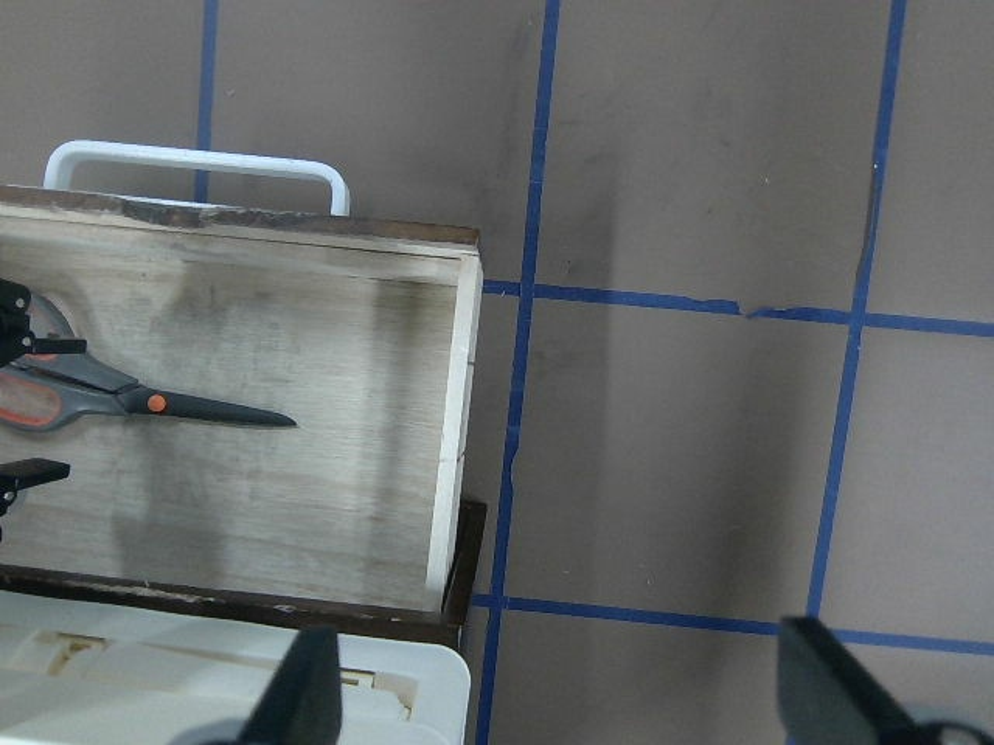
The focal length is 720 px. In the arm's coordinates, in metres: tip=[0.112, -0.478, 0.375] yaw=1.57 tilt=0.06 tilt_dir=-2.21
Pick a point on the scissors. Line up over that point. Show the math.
Scissors: at (47, 388)
Spot straight below the gripper: (544, 422)
Error right in the picture ≈ -0.291 m
Error up in the picture ≈ 0.041 m
Picture right, in the arm's axes = (cos(yaw), sin(yaw)) = (cos(1.57), sin(1.57)) = (0.001, 1.000)
Picture up, in the arm's axes = (-sin(yaw), cos(yaw)) = (-1.000, 0.001)
Move = error right × picture right + error up × picture up = -0.291 × (0.001, 1.000) + 0.041 × (-1.000, 0.001) = (-0.041, -0.291) m
Goal = tip + move = (0.112, -0.478) + (-0.041, -0.291) = (0.071, -0.769) m
Distance to move = √((-0.041)² + (-0.291)²) = 0.294 m
Lined up before moving (within 0.02 m)? 0.294 ≥ 0.02, so no
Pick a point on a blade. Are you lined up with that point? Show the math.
Blade: at (140, 399)
Spot straight below the gripper: (544, 422)
Error right in the picture ≈ -0.236 m
Error up in the picture ≈ 0.033 m
Picture right, in the arm's axes = (cos(yaw), sin(yaw)) = (cos(1.57), sin(1.57)) = (0.001, 1.000)
Picture up, in the arm's axes = (-sin(yaw), cos(yaw)) = (-1.000, 0.001)
Move = error right × picture right + error up × picture up = -0.236 × (0.001, 1.000) + 0.033 × (-1.000, 0.001) = (-0.033, -0.236) m
Goal = tip + move = (0.112, -0.478) + (-0.033, -0.236) = (0.079, -0.714) m
Distance to move = √((-0.033)² + (-0.236)²) = 0.238 m
Lined up (within 0.02 m)? 0.238 ≥ 0.02, so no
